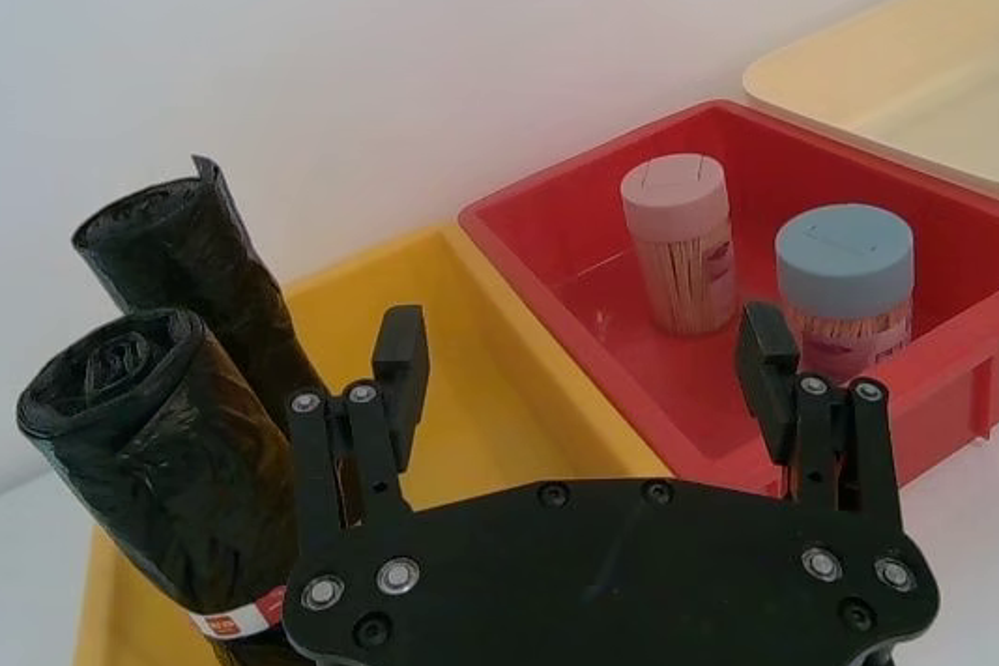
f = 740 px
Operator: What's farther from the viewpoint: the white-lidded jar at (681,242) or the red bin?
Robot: white-lidded jar
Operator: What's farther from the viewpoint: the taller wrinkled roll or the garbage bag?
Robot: taller wrinkled roll
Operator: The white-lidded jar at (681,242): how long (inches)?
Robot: 3.6
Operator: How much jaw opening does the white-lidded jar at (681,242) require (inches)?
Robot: 1.8
